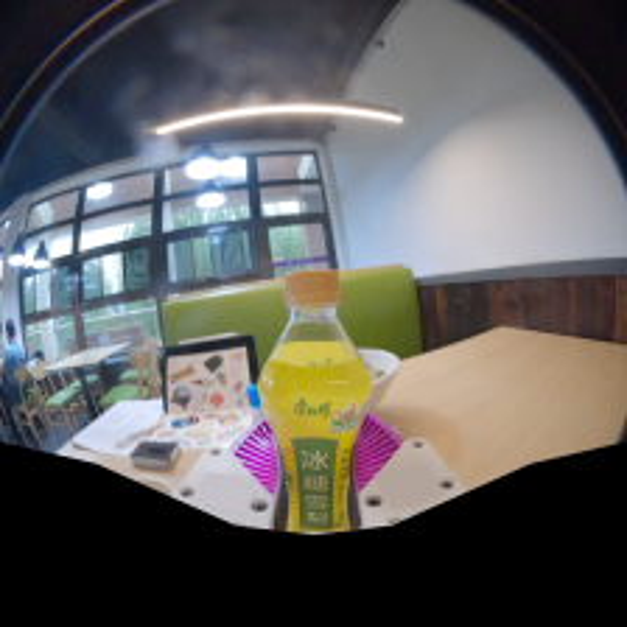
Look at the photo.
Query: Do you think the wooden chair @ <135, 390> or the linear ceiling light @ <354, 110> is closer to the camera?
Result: The linear ceiling light.
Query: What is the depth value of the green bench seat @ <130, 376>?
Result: About 186.1 cm.
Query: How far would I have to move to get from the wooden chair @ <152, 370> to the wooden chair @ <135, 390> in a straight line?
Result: About 27.1 cm.
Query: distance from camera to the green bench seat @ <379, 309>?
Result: About 126.7 cm.
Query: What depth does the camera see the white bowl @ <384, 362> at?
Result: About 40.8 cm.
